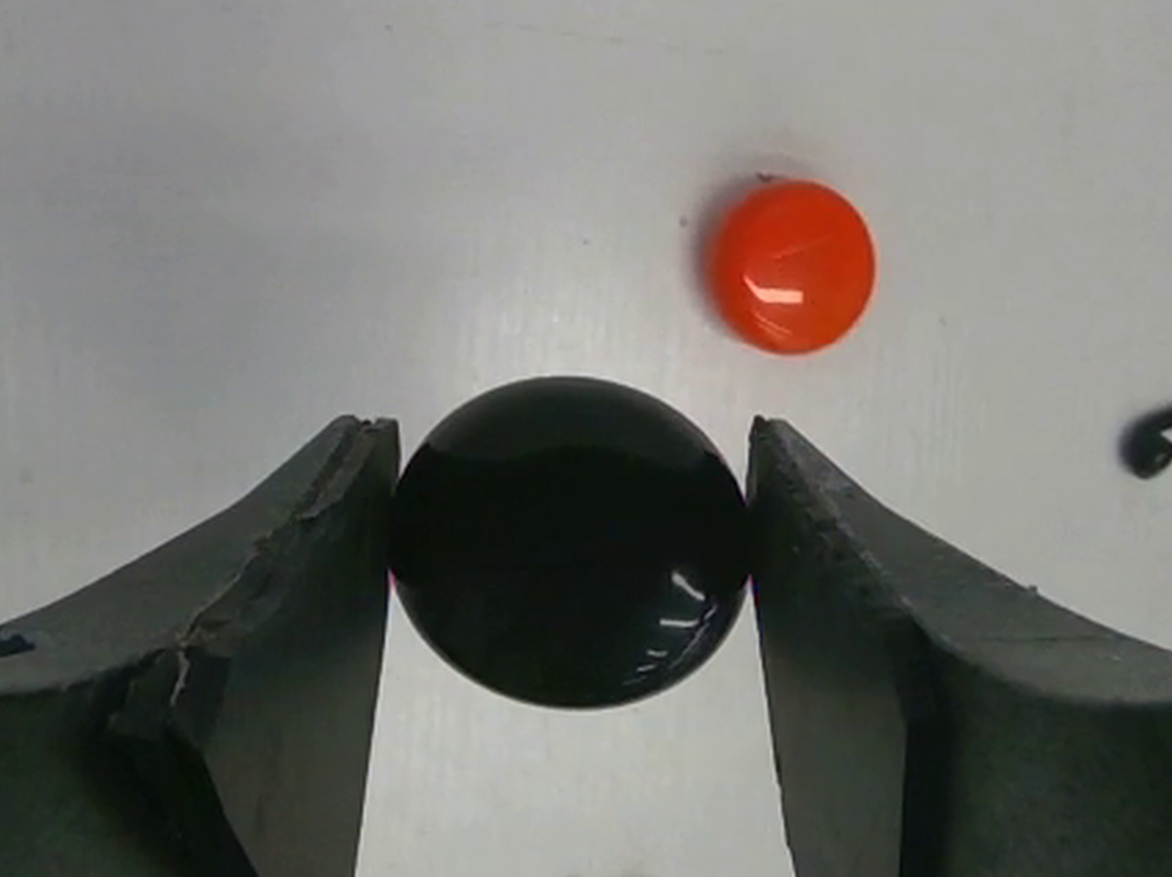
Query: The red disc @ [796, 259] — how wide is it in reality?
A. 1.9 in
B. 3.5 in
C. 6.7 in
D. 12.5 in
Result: A.
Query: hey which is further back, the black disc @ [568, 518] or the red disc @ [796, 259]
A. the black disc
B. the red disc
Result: B.
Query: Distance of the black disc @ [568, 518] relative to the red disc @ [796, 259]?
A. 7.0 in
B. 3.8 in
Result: A.
